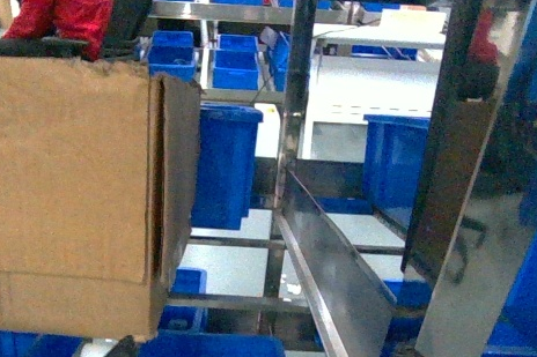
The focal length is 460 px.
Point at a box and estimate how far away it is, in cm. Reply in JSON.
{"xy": [19, 195], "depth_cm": 30.3}
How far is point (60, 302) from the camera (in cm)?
33.1
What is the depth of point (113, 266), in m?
0.319
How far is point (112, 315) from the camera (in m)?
0.336
